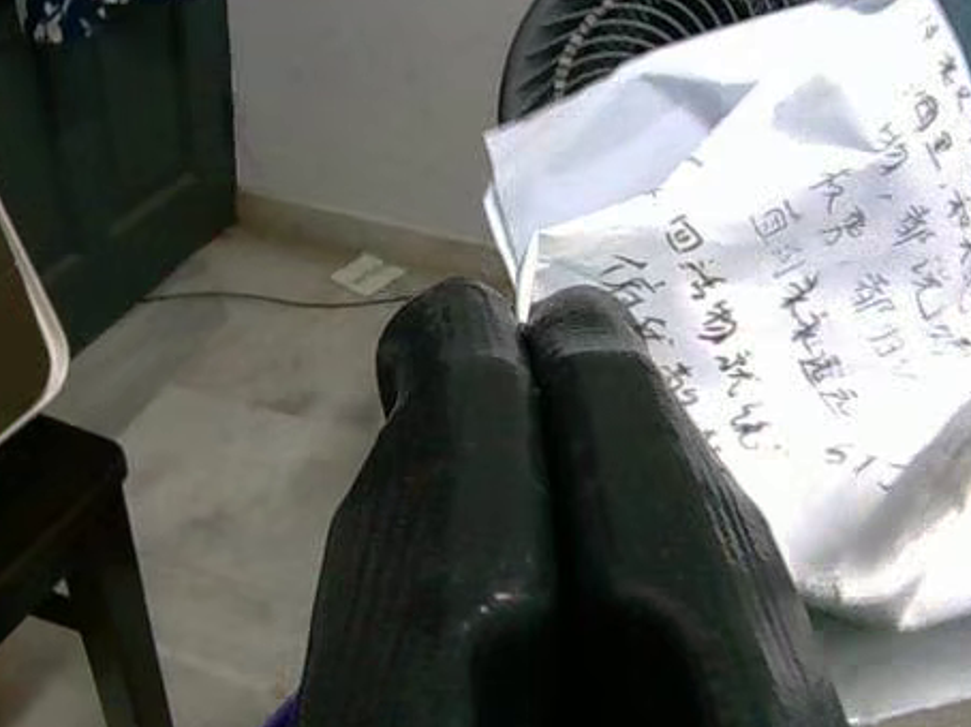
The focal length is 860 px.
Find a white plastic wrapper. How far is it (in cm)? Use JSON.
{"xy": [805, 255], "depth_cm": 11.8}
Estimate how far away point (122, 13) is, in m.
1.170
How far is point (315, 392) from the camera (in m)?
1.209
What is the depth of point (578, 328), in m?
0.084
